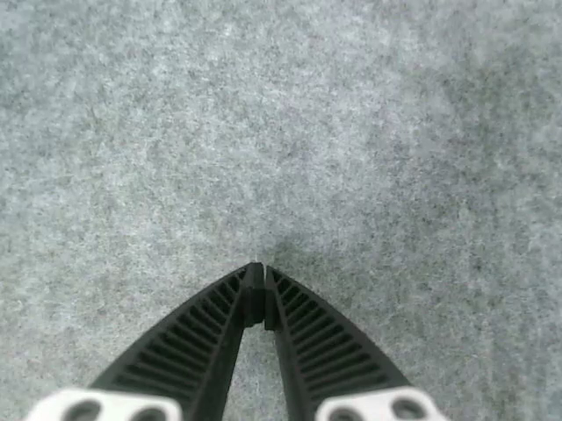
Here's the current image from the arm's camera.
In camera coordinates, point x=550, y=290 has a depth of 138 millimetres.
Point x=525, y=209 sits 141 millimetres from the camera.
The estimated depth of point x=209, y=393 from the camera is 80 millimetres.
Of the pair point x=478, y=29 and point x=291, y=284, the one farther out is point x=478, y=29.
Of the pair point x=145, y=392 and point x=47, y=206, the one farther out is point x=47, y=206.
